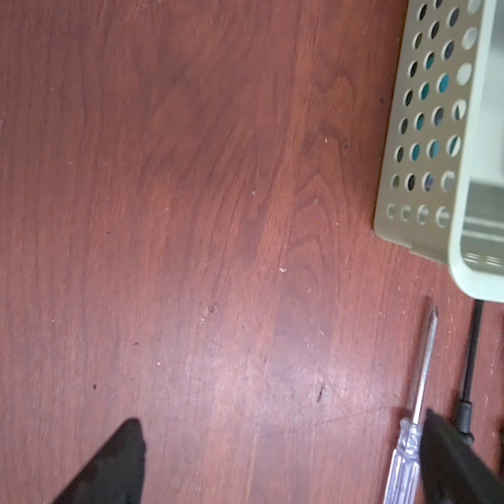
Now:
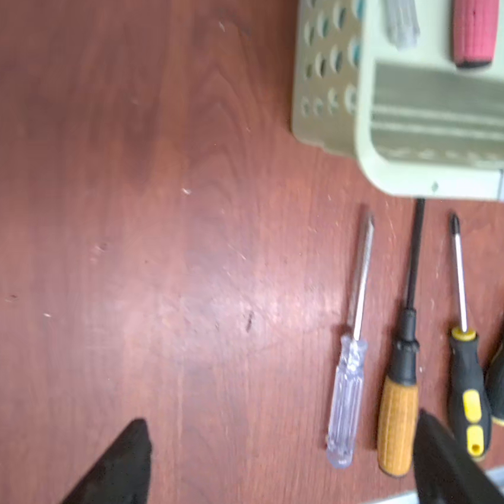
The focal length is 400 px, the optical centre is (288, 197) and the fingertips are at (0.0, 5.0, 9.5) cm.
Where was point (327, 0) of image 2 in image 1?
[418, 133]
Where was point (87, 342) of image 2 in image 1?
[185, 392]
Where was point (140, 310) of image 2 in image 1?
[232, 369]
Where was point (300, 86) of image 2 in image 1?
[386, 193]
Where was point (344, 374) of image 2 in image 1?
[401, 457]
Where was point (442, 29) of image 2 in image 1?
out of view
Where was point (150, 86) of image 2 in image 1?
[266, 182]
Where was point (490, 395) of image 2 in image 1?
out of view
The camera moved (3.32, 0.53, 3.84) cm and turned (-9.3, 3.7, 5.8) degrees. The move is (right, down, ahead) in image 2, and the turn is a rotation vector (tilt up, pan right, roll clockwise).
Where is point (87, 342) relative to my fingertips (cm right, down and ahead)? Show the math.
Same point in image 1: (185, 392)
Lens distortion: small
Without the rotation = (185, 392) rotated by (9.3, -3.7, -5.8) degrees = (181, 329)
Shift in x = 181 − 87 = 94 px
Pixels from centre = 181 − 288 = -107 px
Depth = (focal length × move right − pixels from centre × move ahead) / shift = (400 × 3.32 − (-107) × 3.84) / 94 = (1328 − (-410.88)) / 94 = 1738.88 / 94 = 18.5 cm
Right of the camera ≈ -9.3 cm
Down from the camera ≈ 6.3 cm
From the fingertips = (right, down, depth) − fingertips = (-9.3, 6.3, 18.5) − (0.0, 5.0, 9.5) = (-9.3, 1.3, 9.0) cm
Would the fingertips close on that exact spot? no
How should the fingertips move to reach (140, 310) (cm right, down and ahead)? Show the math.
Same point in image 1: (232, 369)
Lens distortion: small
Without the rotation = (232, 369) rotated by (9.3, -3.7, -5.8) degrees = (223, 304)
Shift in x = 223 − 140 = 83 px
Pixels from centre = 223 − 288 = -65 px
Depth = (focal length × move right − pixels from centre × move ahead) / shift = (400 × 3.32 − (-65) × 3.84) / 83 = (1328 − (-249.6)) / 83 = 1577.6 / 83 = 19.0 cm
Right of the camera ≈ -7.0 cm
Down from the camera ≈ 5.0 cm
From the fingertips = (right, down, depth) − fingertips = (-7.0, 5.0, 19.0) − (0.0, 5.0, 9.5) = (-7.0, 0.0, 9.5) cm
Would the fingertips close on that exact spot? no
